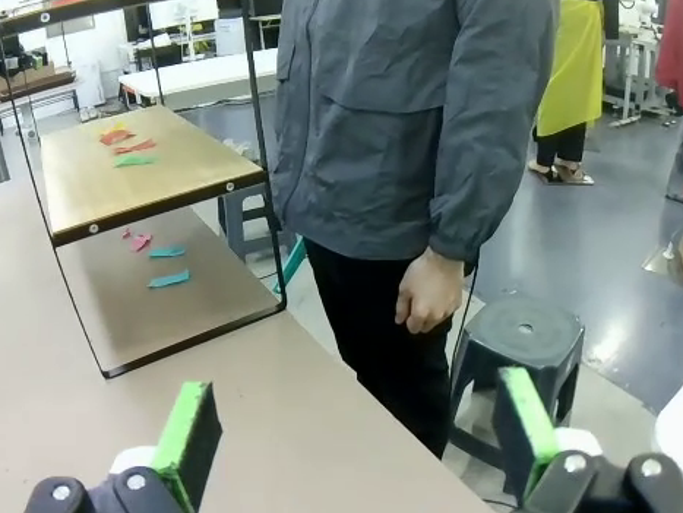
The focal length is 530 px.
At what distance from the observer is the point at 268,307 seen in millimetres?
577

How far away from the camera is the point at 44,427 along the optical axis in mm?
421

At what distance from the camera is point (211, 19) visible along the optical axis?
5334 millimetres

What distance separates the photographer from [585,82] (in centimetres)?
242.0

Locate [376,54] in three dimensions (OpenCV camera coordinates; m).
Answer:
(0.039, -0.223, 0.555)

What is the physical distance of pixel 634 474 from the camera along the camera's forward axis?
87 millimetres

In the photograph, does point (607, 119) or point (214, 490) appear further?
point (607, 119)

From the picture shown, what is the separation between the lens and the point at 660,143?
140.22 inches

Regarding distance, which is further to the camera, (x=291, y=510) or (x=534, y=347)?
(x=534, y=347)

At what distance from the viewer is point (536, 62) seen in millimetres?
494

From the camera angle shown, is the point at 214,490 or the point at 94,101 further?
the point at 94,101

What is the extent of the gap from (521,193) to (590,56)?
0.87 metres

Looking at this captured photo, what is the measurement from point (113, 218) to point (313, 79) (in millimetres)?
330

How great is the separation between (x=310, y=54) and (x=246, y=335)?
1.169 feet

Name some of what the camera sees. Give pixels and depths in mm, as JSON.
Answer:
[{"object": "black stool", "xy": [515, 339], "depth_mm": 1220}, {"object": "shelf", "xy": [145, 173], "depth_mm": 509}]

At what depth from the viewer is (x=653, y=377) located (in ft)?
5.07

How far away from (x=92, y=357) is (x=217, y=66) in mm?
1923

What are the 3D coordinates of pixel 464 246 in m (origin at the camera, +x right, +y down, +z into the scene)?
(0.136, -0.011, 0.573)
